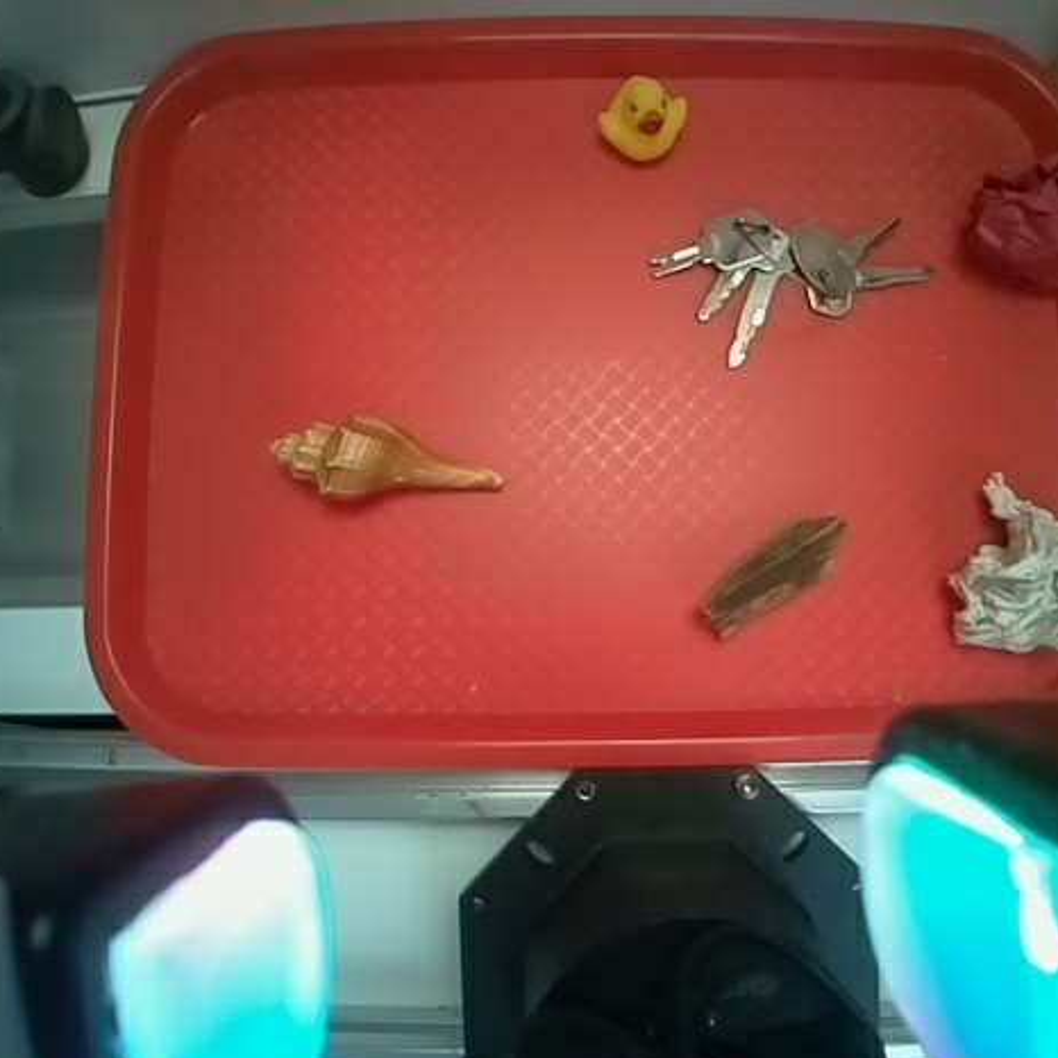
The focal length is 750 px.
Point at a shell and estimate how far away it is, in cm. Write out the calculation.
Pixel: (375, 464)
Endpoints: (384, 423), (388, 489)
Apparent size = √((388 - 384)² + (489 - 423)²) = 66 px
True size ≈ 2.4 cm
Depth = focal length × true size / apparent size = 750 × 2.4 / 66 = 27.3 cm
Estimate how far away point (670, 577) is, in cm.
29.3
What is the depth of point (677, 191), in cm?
30.7
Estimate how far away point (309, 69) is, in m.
0.30
